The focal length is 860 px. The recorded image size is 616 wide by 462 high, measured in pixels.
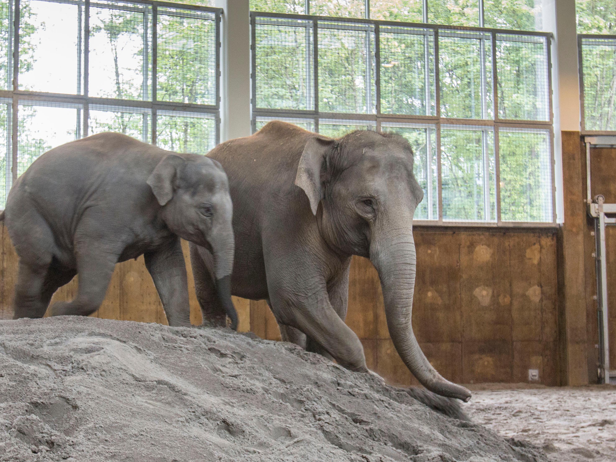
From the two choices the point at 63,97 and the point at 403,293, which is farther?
the point at 63,97

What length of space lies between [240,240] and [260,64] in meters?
7.02

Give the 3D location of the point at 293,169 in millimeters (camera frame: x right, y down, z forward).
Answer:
(-116, -480, 6668)

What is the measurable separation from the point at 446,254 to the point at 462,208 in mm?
871

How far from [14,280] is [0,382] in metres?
7.93

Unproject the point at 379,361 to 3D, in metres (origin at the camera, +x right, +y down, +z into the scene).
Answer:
(1.10, 2.02, 13.37)

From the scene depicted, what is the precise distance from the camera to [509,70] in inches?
585

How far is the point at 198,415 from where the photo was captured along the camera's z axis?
155 inches

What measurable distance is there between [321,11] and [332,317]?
894cm

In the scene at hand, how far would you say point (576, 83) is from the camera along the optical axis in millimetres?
14897

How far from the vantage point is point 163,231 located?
22.6ft

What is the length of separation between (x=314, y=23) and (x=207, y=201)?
315 inches

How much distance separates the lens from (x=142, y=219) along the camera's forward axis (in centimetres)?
674

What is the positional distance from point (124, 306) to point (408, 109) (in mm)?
5658

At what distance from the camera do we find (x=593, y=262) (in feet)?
47.5

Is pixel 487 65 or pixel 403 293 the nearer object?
pixel 403 293

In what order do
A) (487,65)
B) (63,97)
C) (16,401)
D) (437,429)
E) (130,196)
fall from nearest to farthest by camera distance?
(16,401) → (437,429) → (130,196) → (63,97) → (487,65)

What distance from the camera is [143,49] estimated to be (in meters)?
12.9

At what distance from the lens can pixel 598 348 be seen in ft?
47.0

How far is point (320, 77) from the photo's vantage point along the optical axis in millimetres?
13782

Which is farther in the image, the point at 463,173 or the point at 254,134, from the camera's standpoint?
the point at 463,173

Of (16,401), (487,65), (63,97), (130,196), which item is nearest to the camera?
(16,401)

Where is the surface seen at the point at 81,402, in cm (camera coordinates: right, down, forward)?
(-97, 74, 365)
